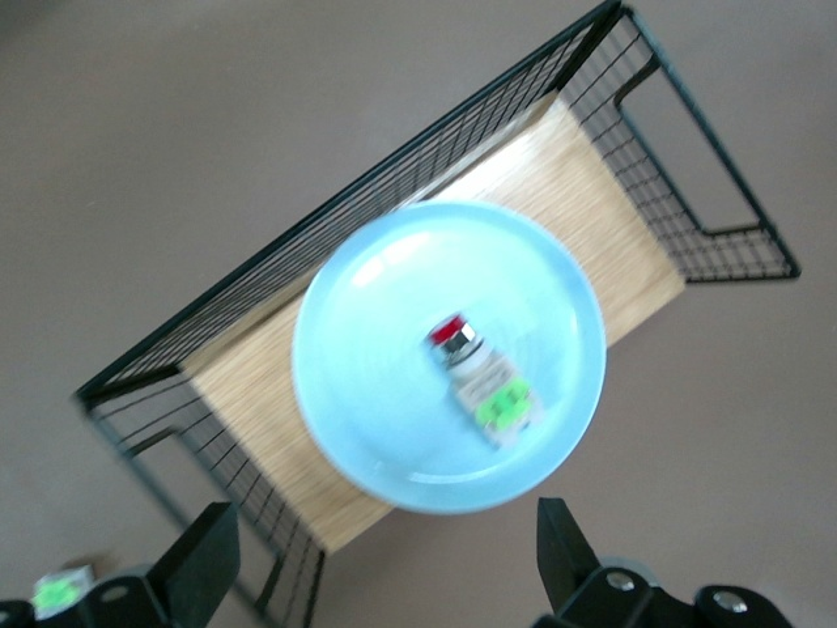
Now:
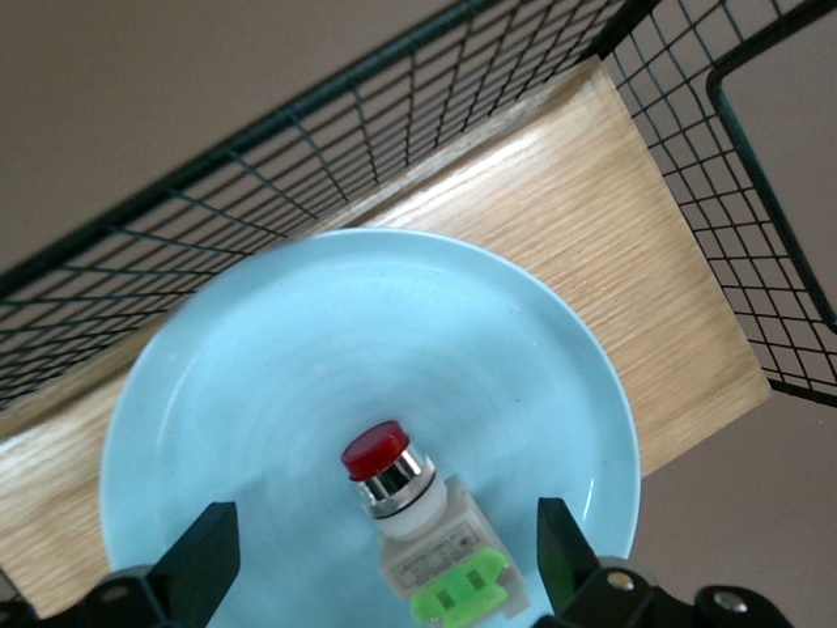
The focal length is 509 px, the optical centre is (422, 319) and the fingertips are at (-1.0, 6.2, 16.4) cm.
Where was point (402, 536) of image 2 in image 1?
[467, 374]
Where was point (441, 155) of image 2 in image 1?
[467, 157]
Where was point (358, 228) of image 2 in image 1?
[426, 202]
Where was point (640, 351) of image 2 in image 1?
[600, 265]
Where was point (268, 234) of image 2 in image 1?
[374, 211]
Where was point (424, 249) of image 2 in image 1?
[465, 211]
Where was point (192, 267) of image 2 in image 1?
[338, 231]
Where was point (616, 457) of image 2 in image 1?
[589, 327]
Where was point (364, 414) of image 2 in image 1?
[437, 314]
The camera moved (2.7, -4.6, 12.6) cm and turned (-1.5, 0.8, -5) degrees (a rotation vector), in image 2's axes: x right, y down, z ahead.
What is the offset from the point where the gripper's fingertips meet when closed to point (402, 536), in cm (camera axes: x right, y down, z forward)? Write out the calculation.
In image 1: (467, 374)
Lens distortion: small
Without the rotation = (467, 374) rotated by (1.5, -0.8, 5) degrees = (455, 364)
Shift in y = 364 − 536 = -172 px
Pixels from centre = 364 − 319 = 45 px
Depth = (focal length × move down − pixels from centre × move ahead) ÷ shift = (509 × (-4.6) − 45 × 12.6) ÷ (-172) = (-2341.4 − 567) ÷ (-172) = -2908.4 ÷ (-172) = 16.9 cm
Right of the camera = (x − centre x) × depth ÷ focal length = (402 − 422) × 16.9 ÷ 509 = -0.7 cm
Down from the camera = (y − centre y) × depth ÷ focal length = (536 − 319) × 16.9 ÷ 509 = 7.2 cm
Offset = (right, down, depth) − fingertips = (-0.7, 7.2, 16.9) − (-1.0, 6.2, 16.4) = (0.3, 1.0, 0.5) cm
If I closed now, would that point be between the fingertips? maybe
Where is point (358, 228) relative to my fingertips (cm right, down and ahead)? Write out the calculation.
In image 1: (426, 202)
Lens distortion: small
Without the rotation = (426, 202) rotated by (1.5, -0.8, 5) degrees = (430, 188)
Shift in x = 430 − 358 = 72 px
Pixels from centre = 430 − 422 = 8 px
Depth = (focal length × move right − pixels from centre × move ahead) ÷ shift = (509 × 2.7 − 8 × 12.6) ÷ 72 = (1374.3 − 100.8) ÷ 72 = 1273.5 ÷ 72 = 17.7 cm
Right of the camera = (x − centre x) × depth ÷ focal length = (358 − 422) × 17.7 ÷ 509 = -2.2 cm
Down from the camera = (y − centre y) × depth ÷ focal length = (228 − 319) × 17.7 ÷ 509 = -3.2 cm
Offset = (right, down, depth) − fingertips = (-2.2, -3.2, 17.7) − (-1.0, 6.2, 16.4) = (-1.2, -9.4, 1.3) cm
If I closed now, would that point be between the fingertips? no
